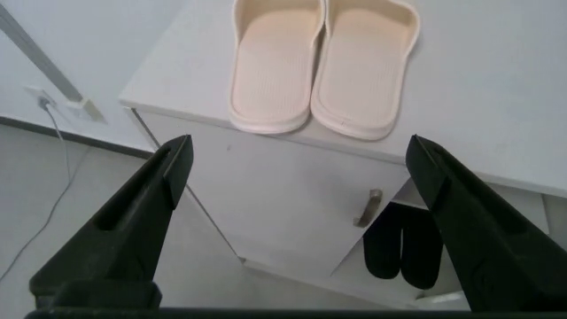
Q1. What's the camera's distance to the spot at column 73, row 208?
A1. 43.3 in.

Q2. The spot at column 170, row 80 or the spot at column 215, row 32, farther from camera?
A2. The spot at column 215, row 32.

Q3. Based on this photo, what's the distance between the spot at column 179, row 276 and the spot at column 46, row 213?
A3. 23.9 in.

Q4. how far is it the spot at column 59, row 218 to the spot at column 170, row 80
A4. 42.9 in.

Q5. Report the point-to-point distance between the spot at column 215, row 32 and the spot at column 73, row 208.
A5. 42.5 in.

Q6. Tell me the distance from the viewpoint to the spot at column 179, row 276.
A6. 37.5 in.

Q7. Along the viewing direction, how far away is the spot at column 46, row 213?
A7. 43.3 in.

